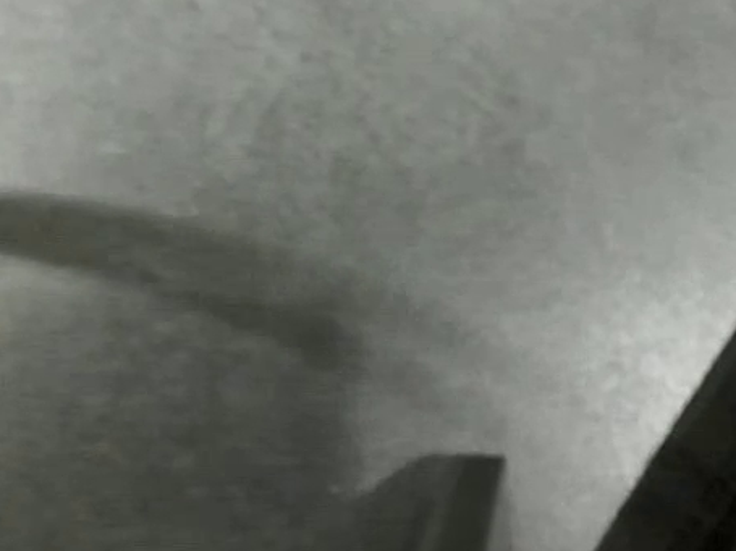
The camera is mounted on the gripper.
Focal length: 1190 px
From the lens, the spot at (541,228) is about 167 mm away.
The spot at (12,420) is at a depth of 161 mm.
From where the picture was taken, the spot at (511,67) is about 171 mm away.
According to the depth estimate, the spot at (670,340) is 166 mm from the camera.
